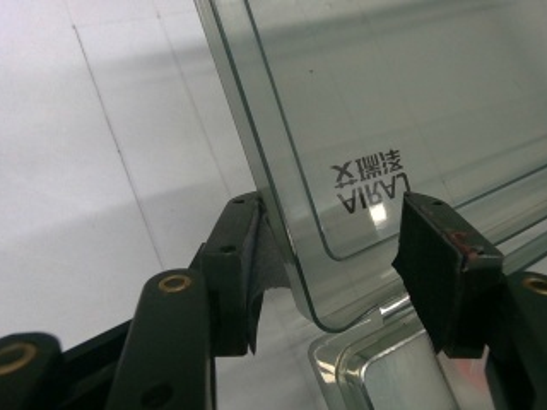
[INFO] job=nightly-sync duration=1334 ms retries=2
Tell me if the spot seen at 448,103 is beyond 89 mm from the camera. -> Yes
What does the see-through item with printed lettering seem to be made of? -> Clear plastic or glass
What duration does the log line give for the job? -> 1334 ms
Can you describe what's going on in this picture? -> Two black gripper fingers are positioned around the corner of a clear, see-through item with dark lettering printed on it. It sits over a pale white surface marked with thin lines. Part of another shiny, rounded-corner item is visible at the bottom.
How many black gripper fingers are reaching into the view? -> There are two black gripper fingers.
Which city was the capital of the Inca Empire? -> Cusco
